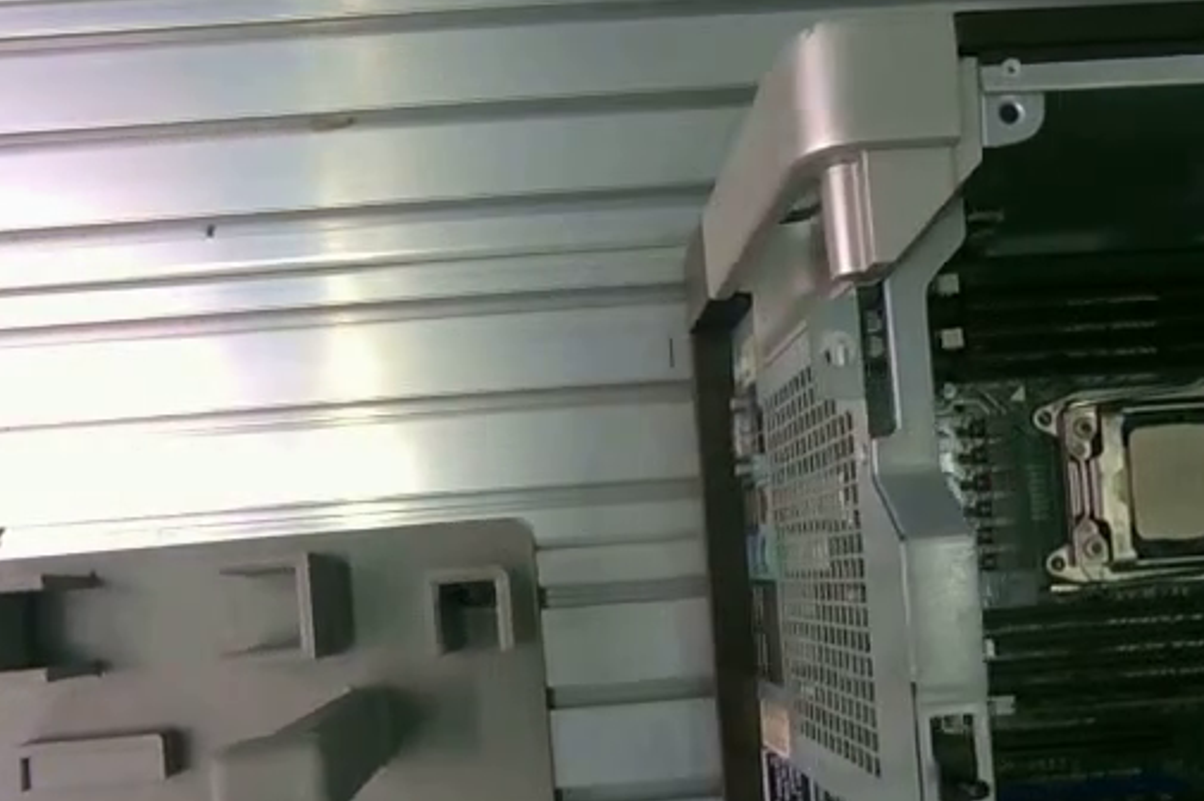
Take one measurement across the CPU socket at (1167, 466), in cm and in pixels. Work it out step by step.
Physical span ≈ 7.1 cm
Endpoints: (1161, 390), (1177, 575)
Span in pixels = √((1177 - 1161)² + (575 - 390)²) = 186 px
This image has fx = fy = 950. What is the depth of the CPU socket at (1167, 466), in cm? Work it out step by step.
Distance from the camera = focal length · physical span / span in pixels = 950 · 7.1 / 186 = 36.3 cm
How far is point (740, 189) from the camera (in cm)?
26.8
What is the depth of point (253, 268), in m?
0.376
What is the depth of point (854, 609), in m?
0.241
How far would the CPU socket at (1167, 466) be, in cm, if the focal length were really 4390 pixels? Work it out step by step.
Distance from the camera = focal length · physical span / span in pixels = 4390 · 7.1 / 186 = 167.6 cm
